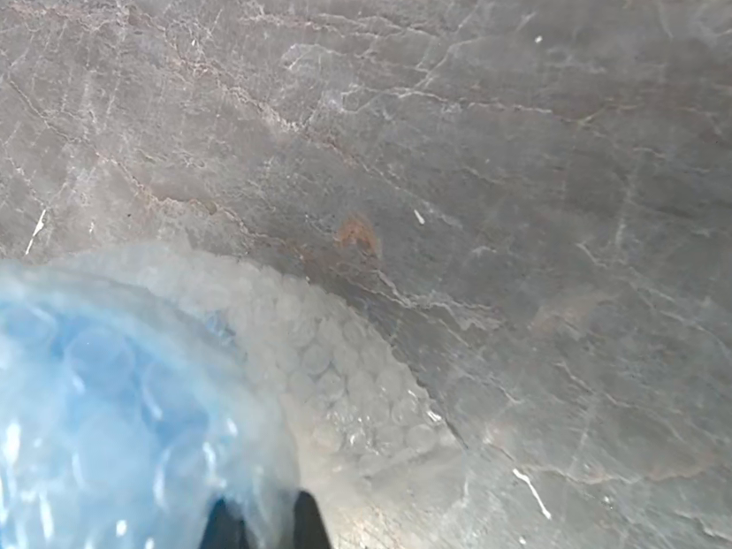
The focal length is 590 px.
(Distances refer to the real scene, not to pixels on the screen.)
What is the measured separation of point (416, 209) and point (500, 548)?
0.11 m

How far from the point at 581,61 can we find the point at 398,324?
10.7 centimetres

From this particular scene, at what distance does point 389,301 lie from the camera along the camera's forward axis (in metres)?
0.23

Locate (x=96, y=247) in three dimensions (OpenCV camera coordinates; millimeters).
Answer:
(-138, -13, 284)

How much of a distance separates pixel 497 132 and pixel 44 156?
238 millimetres

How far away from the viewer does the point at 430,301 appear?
227 millimetres

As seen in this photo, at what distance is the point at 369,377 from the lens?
0.770ft

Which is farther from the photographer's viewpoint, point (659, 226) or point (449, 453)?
point (449, 453)

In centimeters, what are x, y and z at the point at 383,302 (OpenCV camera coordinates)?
(0.4, 0.9, 23.3)

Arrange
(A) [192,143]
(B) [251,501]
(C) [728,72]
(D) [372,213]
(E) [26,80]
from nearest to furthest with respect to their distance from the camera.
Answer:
(B) [251,501]
(C) [728,72]
(D) [372,213]
(A) [192,143]
(E) [26,80]

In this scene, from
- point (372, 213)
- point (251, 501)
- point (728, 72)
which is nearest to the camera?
point (251, 501)

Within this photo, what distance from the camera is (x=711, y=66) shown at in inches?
7.85

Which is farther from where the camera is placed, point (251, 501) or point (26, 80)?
point (26, 80)

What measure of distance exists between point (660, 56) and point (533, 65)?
1.48 inches

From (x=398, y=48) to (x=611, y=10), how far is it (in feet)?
0.24

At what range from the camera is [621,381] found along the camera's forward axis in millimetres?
208

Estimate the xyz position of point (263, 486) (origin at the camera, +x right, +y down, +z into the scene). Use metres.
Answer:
(-0.015, 0.026, 0.083)

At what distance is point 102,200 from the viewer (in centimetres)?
28.3

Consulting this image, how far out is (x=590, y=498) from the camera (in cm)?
21.0

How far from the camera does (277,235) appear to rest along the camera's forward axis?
0.25 meters

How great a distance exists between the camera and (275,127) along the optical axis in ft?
0.82

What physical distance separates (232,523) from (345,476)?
0.501ft

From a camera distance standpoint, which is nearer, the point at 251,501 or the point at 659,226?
the point at 251,501
